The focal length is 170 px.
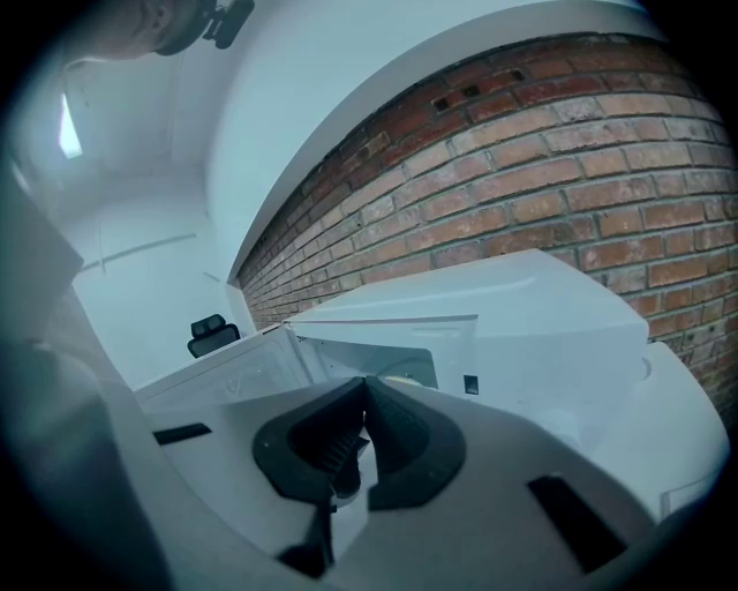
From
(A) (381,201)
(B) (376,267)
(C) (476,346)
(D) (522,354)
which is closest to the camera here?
(D) (522,354)

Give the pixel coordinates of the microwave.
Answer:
[541, 311]

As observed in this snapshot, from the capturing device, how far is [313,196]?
592 mm

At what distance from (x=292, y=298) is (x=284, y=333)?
682 mm

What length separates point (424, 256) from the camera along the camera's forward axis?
41.5 cm

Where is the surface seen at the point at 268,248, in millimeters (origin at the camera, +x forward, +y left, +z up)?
(974, 627, 283)

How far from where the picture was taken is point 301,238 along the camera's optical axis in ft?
2.343

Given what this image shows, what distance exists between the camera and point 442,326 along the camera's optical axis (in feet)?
0.404

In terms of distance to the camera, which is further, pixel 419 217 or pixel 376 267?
pixel 376 267

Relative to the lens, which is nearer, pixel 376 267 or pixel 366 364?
pixel 366 364

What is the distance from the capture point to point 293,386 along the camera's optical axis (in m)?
0.319

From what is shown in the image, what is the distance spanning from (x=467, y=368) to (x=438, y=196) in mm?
369

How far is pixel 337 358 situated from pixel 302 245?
0.529m

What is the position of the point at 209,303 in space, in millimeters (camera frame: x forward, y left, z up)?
(1609, 1861, -98)

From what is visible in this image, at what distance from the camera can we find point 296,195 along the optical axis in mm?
648

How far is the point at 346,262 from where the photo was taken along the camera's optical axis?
589 millimetres

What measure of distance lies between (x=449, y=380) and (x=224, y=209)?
1591 millimetres

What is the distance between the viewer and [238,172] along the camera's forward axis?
671mm
